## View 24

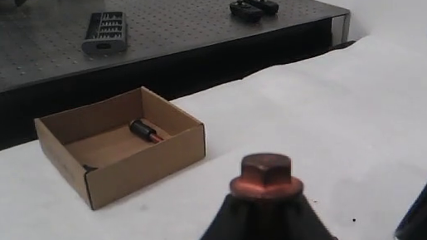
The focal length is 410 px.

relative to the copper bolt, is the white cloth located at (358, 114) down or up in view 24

up

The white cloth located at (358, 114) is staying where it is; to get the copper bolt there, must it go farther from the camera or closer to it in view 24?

farther

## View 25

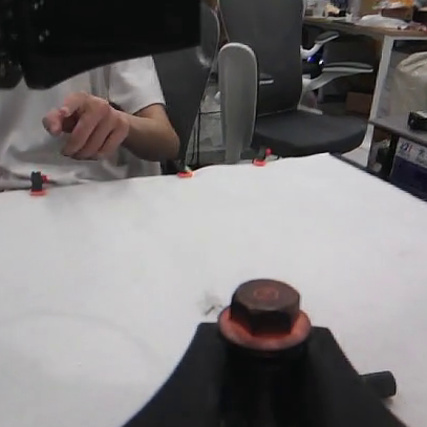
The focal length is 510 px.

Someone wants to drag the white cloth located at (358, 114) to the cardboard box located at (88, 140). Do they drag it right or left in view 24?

left

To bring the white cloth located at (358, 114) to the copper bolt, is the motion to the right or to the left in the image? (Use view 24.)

left

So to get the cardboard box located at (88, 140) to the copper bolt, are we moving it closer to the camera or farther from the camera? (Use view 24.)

closer

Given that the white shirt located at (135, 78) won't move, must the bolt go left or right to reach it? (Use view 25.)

left

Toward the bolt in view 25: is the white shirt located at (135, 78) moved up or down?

down

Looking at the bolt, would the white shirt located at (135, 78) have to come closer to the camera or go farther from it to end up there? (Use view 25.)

closer

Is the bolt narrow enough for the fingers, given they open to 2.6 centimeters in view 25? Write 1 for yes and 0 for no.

1

